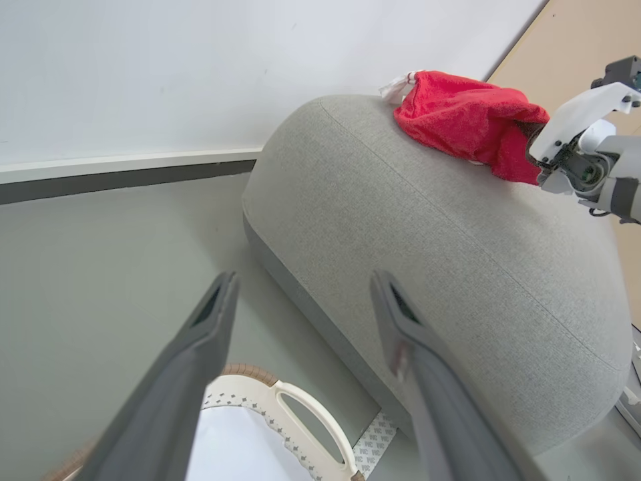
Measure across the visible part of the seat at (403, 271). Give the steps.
Physical size ≈ 54.3 cm
Edges: (245, 189), (622, 386)
Size in pixels = √((622 − 245)² + (386 − 189)²) = 425 px
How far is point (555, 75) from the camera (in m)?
1.355
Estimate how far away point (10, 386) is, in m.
0.350
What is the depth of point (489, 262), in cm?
36.0
